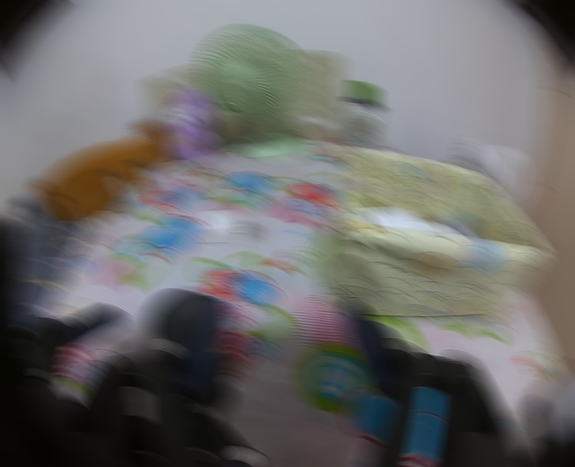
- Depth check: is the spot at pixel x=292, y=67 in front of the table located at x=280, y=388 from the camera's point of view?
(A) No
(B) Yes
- A
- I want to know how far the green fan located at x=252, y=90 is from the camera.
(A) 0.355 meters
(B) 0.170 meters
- A
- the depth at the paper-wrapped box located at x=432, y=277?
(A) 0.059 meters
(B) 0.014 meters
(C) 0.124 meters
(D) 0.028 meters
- C
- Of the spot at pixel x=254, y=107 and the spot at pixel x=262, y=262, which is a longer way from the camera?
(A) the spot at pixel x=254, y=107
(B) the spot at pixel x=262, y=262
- A
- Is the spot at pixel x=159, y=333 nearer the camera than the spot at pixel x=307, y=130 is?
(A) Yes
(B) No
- A
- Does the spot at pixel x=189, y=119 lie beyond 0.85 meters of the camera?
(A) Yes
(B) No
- B
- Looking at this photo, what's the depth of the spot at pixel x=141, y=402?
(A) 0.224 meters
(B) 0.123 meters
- B
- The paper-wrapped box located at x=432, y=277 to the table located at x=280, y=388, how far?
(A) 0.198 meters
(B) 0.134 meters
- B
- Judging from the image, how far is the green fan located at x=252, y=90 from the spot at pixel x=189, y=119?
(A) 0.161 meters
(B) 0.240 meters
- B
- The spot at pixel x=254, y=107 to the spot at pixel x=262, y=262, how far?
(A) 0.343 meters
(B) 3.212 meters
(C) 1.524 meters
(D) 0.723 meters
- A
